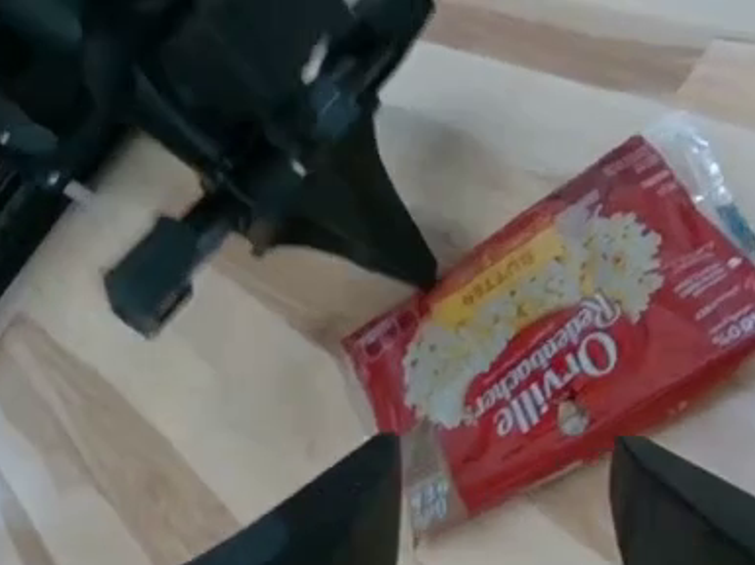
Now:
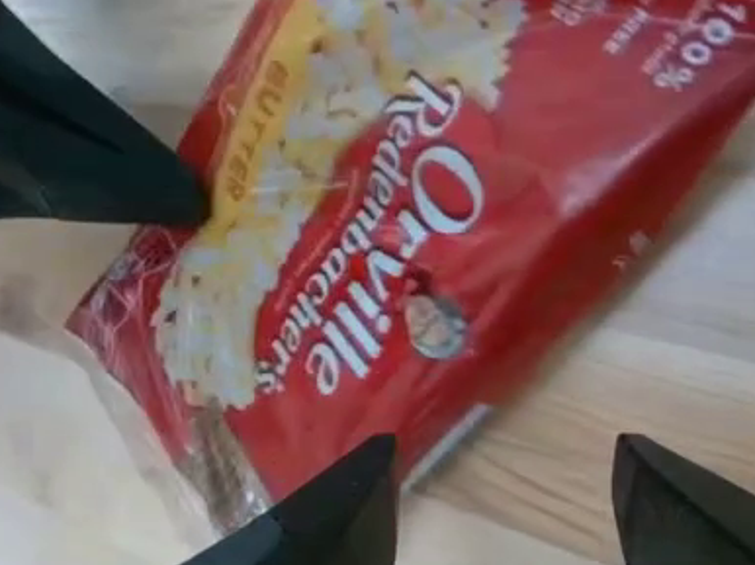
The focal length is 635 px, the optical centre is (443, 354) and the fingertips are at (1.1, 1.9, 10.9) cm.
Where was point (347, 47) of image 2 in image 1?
[572, 265]
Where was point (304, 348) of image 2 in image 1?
[495, 408]
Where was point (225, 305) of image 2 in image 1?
[450, 369]
